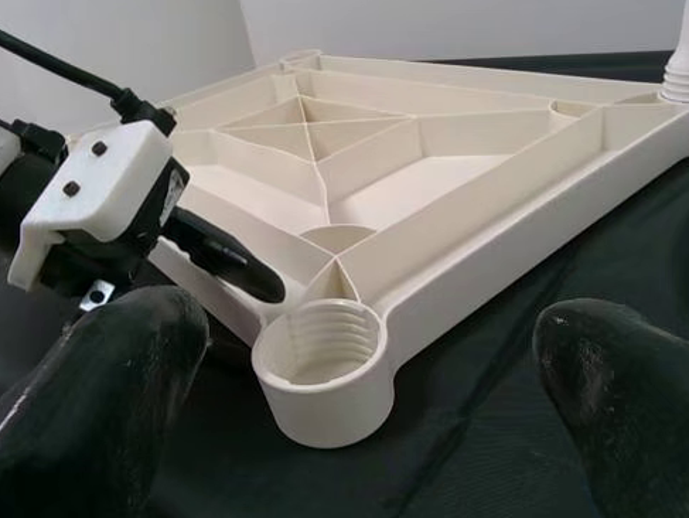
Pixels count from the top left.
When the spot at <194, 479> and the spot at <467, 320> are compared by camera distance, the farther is the spot at <467, 320>.
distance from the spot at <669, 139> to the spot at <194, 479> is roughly 13.3 inches
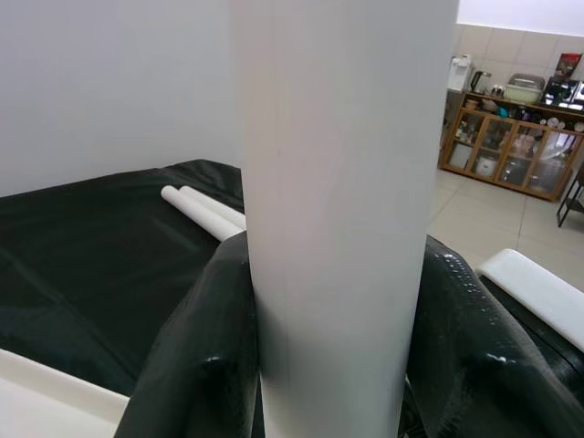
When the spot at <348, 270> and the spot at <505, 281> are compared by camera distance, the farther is the spot at <505, 281>.
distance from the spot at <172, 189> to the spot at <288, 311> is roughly 25.5 inches
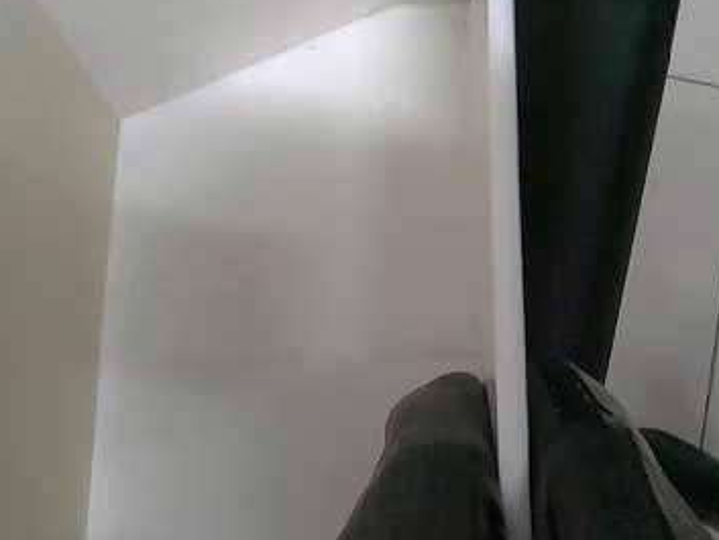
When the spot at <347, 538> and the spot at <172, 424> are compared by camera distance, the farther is the spot at <172, 424>.
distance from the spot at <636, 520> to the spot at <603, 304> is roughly 3.2 inches
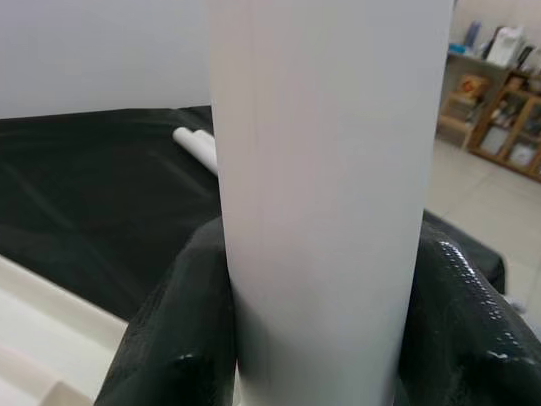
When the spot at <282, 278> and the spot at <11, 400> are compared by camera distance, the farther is the spot at <11, 400>.
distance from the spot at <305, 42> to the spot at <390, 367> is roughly 2.2 inches
